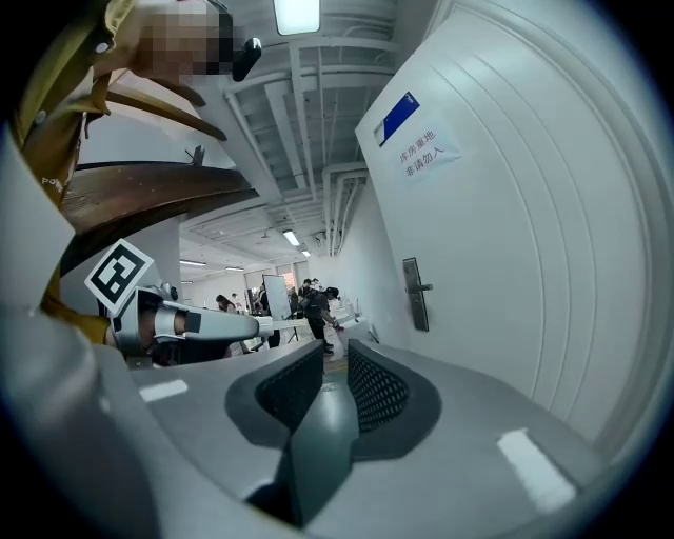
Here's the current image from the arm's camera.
The photo places point (419,297) at a depth of 64.4 cm.
Between point (470,293) and point (424,215), the more distant from the lens is point (424,215).
Relative to the camera, point (472,257) is deeper than point (244,324) by 29.0 cm.
